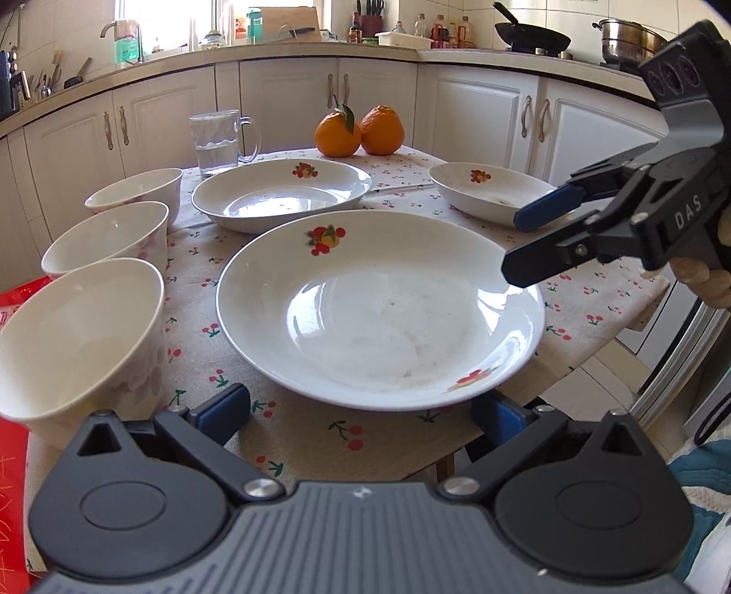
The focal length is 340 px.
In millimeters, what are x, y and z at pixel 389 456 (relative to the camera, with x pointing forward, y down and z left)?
(130, 61, -11)

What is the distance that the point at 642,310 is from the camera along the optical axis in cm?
21.9

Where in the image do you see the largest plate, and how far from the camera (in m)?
[379,311], 0.199 m

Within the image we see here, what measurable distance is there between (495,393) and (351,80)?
52.99 inches

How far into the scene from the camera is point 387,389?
0.499ft

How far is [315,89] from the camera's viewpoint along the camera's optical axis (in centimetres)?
107.3

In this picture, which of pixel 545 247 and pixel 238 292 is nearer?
pixel 545 247

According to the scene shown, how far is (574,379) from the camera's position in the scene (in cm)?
83.7

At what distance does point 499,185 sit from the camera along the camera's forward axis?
16.28 inches

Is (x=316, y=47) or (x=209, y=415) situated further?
(x=316, y=47)

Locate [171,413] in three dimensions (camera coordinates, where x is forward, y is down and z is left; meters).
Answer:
(0.085, 0.031, 0.056)

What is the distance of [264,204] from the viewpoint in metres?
0.335

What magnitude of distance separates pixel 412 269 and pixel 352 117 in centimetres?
37.9

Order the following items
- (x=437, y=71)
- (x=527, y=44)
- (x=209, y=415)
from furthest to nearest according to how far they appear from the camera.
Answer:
(x=437, y=71) → (x=527, y=44) → (x=209, y=415)

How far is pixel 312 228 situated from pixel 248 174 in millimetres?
184

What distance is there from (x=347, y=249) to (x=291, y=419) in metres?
0.139

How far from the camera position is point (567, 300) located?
225 mm

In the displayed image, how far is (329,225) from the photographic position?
0.245 meters
